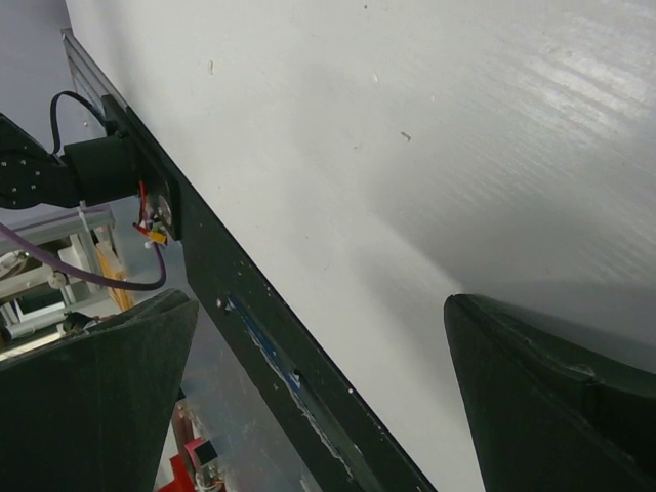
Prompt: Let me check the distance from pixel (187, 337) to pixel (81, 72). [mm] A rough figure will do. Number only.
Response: 571

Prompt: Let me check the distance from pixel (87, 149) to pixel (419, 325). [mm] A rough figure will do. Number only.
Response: 377

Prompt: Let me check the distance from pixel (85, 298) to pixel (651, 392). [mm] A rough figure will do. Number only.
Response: 3466

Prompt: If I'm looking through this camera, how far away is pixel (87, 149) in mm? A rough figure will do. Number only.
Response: 414

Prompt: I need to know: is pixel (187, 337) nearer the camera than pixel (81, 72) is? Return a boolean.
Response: true

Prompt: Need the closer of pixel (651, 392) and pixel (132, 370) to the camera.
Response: pixel (651, 392)

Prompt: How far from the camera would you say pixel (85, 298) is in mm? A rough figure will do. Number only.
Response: 3049

